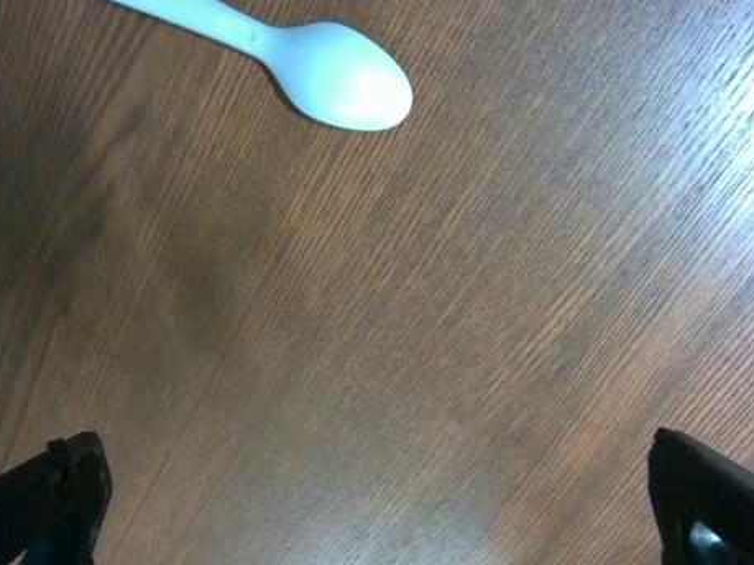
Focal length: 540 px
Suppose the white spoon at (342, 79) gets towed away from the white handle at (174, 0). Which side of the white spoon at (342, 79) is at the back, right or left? left
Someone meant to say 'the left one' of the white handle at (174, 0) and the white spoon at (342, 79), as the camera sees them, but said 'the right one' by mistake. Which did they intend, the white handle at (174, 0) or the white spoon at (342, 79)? the white handle
